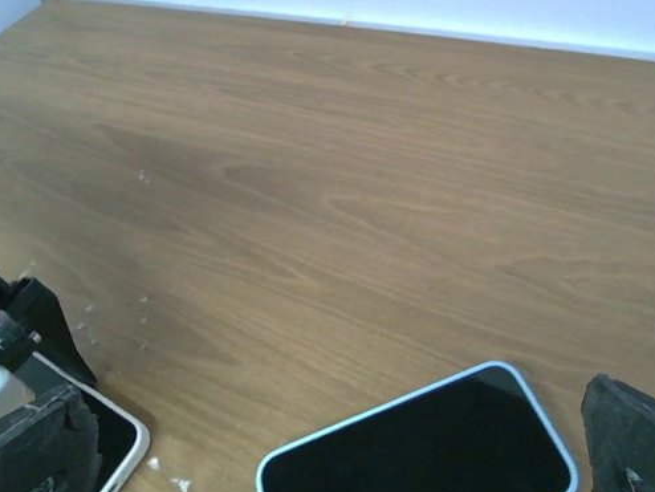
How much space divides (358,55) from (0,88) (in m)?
0.46

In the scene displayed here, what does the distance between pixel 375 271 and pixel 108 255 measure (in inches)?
8.64

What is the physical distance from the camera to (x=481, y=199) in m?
0.37

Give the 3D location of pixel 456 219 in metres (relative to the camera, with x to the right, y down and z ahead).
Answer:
(0.091, -0.019, 0.362)

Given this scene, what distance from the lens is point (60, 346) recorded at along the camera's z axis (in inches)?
12.18

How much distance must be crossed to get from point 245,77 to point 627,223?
38.0cm

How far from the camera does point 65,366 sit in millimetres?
320

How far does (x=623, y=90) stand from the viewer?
0.40 m

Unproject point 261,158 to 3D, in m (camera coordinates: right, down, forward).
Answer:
(-0.056, -0.076, 0.448)

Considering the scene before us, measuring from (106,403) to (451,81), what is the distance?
0.37 m

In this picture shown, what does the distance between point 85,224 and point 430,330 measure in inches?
12.16

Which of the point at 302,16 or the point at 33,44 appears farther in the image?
the point at 33,44

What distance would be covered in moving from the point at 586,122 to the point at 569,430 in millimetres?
239

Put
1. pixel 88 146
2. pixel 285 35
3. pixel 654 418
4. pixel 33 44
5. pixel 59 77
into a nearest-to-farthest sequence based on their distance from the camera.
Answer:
pixel 654 418 → pixel 88 146 → pixel 285 35 → pixel 59 77 → pixel 33 44

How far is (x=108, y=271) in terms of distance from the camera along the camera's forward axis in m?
0.41

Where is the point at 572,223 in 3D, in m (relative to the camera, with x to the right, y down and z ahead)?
(0.162, -0.015, 0.339)

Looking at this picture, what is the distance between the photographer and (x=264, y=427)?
0.30m

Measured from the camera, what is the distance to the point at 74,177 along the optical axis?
1.619ft

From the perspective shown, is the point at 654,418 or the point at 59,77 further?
the point at 59,77

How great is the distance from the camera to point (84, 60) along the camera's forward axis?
640mm

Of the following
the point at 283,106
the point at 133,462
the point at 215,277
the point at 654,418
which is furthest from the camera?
the point at 283,106

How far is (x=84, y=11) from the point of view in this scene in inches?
29.07

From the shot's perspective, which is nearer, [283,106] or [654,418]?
[654,418]
